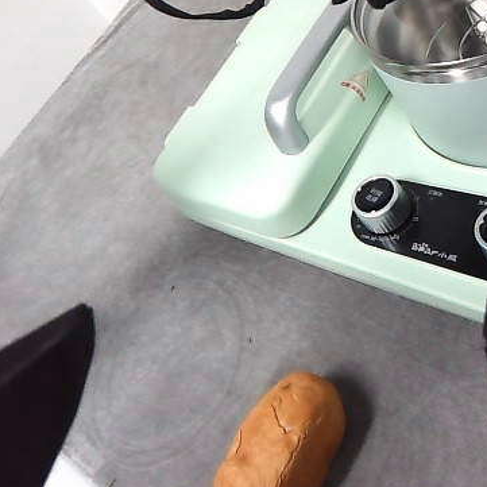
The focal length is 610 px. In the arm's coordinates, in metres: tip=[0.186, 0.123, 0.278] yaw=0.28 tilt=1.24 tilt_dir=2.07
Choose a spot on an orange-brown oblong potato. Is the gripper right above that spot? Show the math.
Orange-brown oblong potato: at (288, 440)
Where the gripper would land: below the picture
Gap right in the picture ≈ -0.127 m
Gap up in the picture ≈ 0.077 m
Picture right, in the arm's axes = (cos(yaw), sin(yaw)) = (cos(0.28), sin(0.28)) = (0.961, 0.276)
Picture up, in the arm's axes = (-sin(yaw), cos(yaw)) = (-0.276, 0.961)
Move = gap right × picture right + gap up × picture up = -0.127 × (0.961, 0.276) + 0.077 × (-0.276, 0.961) = (-0.143, 0.039) m
Target = tip + move = (0.186, 0.123) + (-0.143, 0.039) = (0.043, 0.162) m
Length of the move = √((-0.143)² + 0.039²) = 0.148 m
Lined up (within 0.02 m)? 0.148 ≥ 0.02, so no
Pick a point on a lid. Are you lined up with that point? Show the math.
Lid: at (476, 22)
Where the gripper would land: below the picture
Gap right in the picture ≈ 0.052 m
Gap up in the picture ≈ 0.285 m
Picture right, in the arm's axes = (cos(yaw), sin(yaw)) = (cos(0.28), sin(0.28)) = (0.961, 0.276)
Picture up, in the arm's axes = (-sin(yaw), cos(yaw)) = (-0.276, 0.961)
Move = gap right × picture right + gap up × picture up = 0.052 × (0.961, 0.276) + 0.285 × (-0.276, 0.961) = (-0.029, 0.288) m
Target = tip + move = (0.186, 0.123) + (-0.029, 0.288) = (0.157, 0.411) m
Length of the move = √((-0.029)² + 0.288²) = 0.289 m
Lined up (within 0.02 m)? 0.289 ≥ 0.02, so no
